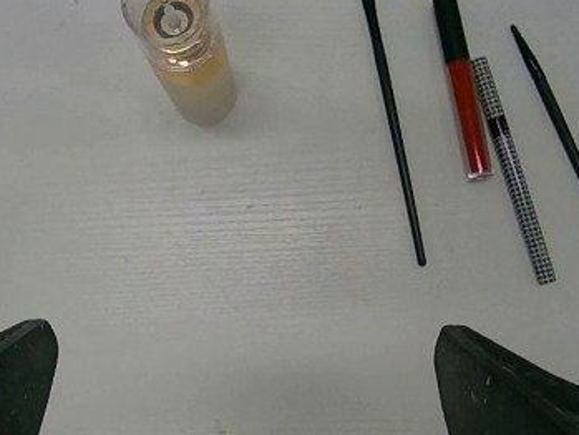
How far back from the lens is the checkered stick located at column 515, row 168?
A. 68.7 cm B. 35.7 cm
B
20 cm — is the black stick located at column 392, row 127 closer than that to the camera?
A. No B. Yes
A
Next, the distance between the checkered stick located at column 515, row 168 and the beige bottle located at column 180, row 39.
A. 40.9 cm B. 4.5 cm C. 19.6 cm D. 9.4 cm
C
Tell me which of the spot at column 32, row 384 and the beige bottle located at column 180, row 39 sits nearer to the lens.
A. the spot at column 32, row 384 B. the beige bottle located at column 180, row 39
A
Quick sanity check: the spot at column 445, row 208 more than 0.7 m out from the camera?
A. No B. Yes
A
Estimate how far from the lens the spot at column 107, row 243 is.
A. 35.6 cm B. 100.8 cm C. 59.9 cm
A
